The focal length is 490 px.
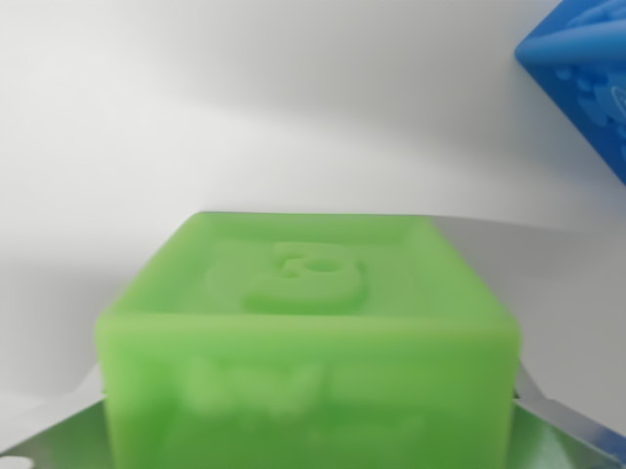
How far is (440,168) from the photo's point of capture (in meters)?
0.110

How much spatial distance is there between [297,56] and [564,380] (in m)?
0.102

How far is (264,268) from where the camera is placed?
91mm

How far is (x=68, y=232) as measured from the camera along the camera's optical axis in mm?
115

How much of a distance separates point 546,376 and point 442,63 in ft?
0.265

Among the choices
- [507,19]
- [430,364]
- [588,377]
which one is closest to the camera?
[430,364]

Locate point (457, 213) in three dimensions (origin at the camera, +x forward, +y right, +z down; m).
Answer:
(0.113, 0.031, -0.005)

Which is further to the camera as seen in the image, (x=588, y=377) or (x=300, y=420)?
(x=588, y=377)

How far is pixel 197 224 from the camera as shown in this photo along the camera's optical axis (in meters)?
0.108

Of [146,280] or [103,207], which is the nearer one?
[146,280]

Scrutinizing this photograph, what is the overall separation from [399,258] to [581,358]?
6.1 centimetres

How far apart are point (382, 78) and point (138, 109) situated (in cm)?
5.3

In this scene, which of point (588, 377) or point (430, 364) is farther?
point (588, 377)

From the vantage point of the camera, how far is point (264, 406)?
72 mm

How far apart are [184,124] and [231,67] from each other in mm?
16

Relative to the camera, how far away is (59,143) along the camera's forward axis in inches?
4.28

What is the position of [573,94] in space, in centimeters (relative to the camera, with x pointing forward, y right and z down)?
(9.6, 4.8, -2.7)

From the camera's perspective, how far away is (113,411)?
7.2 cm

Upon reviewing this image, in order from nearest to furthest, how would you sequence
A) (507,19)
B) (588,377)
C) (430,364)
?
(430,364) < (507,19) < (588,377)

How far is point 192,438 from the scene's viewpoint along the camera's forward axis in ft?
0.242

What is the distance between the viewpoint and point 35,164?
11.0 centimetres

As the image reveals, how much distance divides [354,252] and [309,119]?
31mm

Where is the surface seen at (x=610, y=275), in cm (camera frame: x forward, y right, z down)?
(11.7, 6.8, 0.9)
